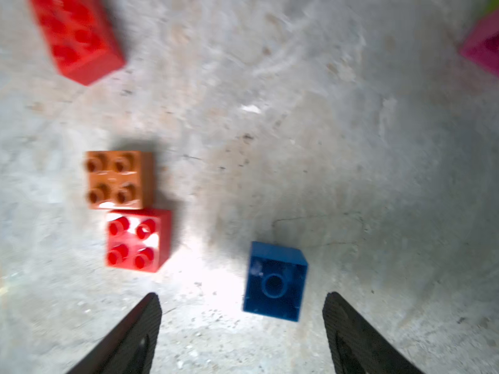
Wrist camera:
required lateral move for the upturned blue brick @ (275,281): Right
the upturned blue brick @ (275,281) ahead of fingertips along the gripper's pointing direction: 0.021 metres
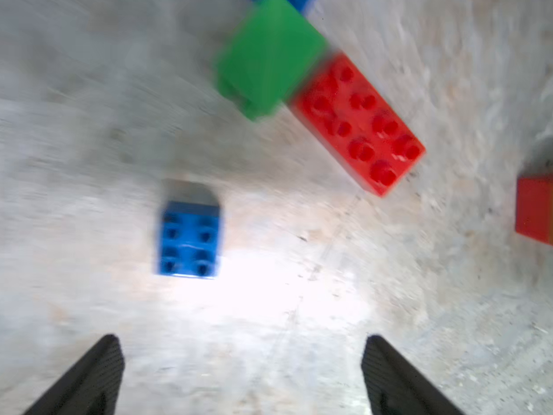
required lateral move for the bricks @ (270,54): Right
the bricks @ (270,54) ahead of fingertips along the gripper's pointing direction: 0.073 metres
